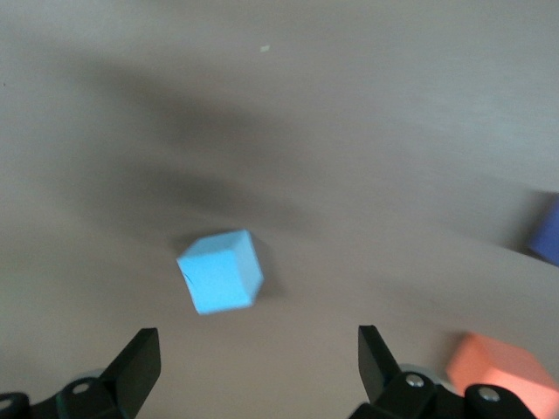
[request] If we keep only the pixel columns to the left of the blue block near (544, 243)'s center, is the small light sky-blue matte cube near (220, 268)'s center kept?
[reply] yes
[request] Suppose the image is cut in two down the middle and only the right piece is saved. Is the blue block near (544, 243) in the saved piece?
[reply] yes
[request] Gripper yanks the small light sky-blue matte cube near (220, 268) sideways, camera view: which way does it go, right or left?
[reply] right
